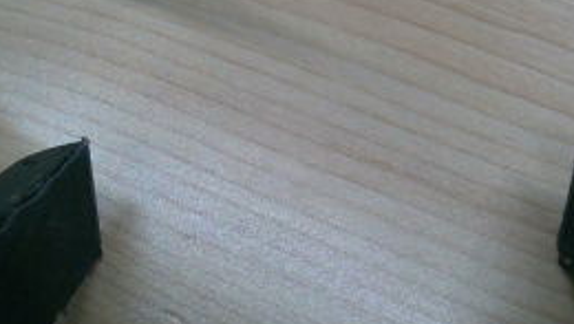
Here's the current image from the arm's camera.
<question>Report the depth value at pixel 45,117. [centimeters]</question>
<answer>10.9cm.</answer>
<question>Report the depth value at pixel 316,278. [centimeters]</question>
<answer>9.5cm.</answer>
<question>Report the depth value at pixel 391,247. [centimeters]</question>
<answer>9.7cm.</answer>
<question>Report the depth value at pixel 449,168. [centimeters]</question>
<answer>10.4cm.</answer>
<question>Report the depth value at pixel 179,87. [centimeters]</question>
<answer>11.2cm.</answer>
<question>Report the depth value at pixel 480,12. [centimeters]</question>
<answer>12.0cm.</answer>
